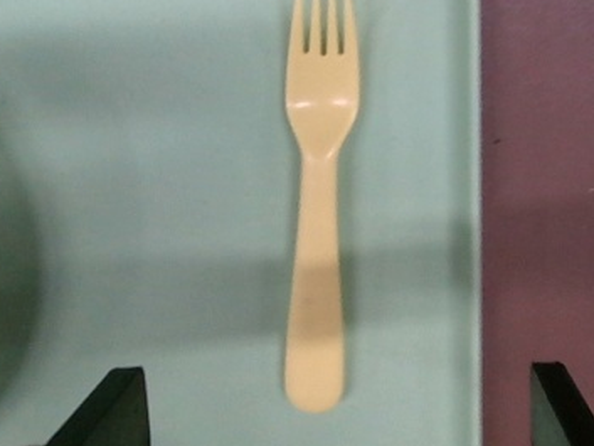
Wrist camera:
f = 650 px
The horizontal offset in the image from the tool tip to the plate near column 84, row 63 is nine centimetres left.
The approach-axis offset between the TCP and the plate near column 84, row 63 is seven centimetres.
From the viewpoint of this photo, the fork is twenty-two centimetres away.
